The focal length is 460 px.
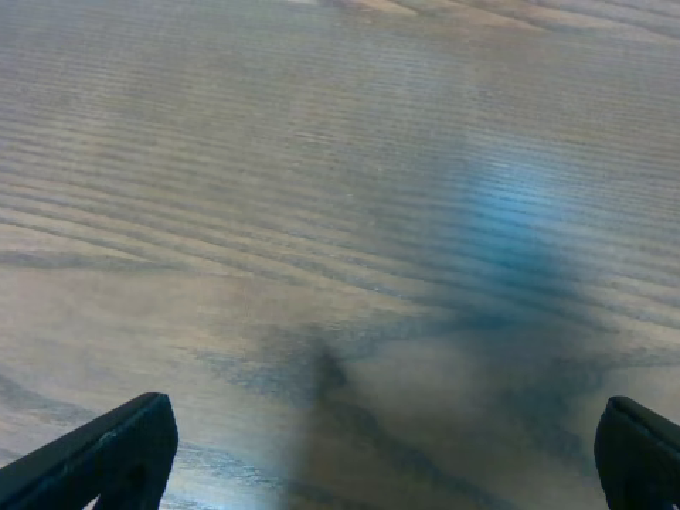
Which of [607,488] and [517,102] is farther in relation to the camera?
[517,102]

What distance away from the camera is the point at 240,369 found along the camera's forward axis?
0.616 ft

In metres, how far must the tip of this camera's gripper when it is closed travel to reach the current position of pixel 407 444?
0.09

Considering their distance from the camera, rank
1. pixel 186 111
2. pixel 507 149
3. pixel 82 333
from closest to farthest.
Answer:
1. pixel 82 333
2. pixel 507 149
3. pixel 186 111

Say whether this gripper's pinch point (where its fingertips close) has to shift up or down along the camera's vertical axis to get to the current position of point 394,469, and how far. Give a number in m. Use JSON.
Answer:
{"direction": "down", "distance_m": 0.045}

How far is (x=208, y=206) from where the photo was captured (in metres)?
0.22

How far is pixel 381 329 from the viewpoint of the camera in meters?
0.19

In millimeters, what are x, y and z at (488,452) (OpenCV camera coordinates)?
(55, 73, 166)

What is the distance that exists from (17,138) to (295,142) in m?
0.14

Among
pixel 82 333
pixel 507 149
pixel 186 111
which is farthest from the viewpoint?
pixel 186 111

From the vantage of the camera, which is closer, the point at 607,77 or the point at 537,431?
the point at 537,431

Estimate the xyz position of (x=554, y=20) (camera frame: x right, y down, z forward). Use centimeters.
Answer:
(12.7, -13.9, 26.0)

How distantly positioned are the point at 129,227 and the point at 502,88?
0.20m

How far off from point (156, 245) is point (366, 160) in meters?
0.10

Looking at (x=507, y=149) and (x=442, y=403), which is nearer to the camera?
(x=442, y=403)

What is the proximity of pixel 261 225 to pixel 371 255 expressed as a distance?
0.05 meters

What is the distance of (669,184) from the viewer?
207mm

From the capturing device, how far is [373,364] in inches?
7.22

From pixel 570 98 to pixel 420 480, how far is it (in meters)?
0.20

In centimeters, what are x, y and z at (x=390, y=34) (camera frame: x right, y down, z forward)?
(2.9, -12.7, 26.3)

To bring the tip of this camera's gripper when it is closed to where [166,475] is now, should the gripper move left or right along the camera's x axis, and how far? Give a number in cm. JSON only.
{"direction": "left", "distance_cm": 4.4}

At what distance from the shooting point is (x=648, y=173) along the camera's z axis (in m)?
0.21

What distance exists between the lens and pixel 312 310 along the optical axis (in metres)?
0.20

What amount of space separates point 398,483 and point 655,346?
0.12 meters

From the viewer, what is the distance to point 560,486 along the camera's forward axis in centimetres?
15.8

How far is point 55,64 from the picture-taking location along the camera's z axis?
271 millimetres

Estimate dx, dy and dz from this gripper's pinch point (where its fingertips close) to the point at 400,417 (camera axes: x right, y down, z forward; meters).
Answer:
(0.015, 0.028, 0.079)
